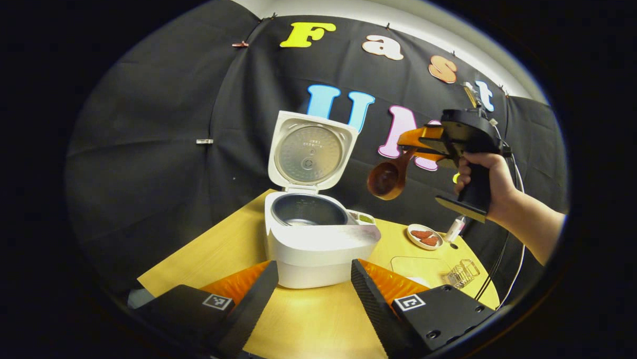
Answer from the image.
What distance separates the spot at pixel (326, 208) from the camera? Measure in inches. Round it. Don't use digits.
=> Twenty inches.
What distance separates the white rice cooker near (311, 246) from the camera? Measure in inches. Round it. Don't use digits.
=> Ten inches.
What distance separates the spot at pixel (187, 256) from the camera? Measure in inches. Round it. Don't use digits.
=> Twelve inches.
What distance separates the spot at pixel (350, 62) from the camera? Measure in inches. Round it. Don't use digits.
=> Twenty-seven inches.
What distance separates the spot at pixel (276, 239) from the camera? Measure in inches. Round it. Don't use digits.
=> Ten inches.
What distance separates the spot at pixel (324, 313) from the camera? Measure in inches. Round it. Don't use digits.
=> Ten inches.
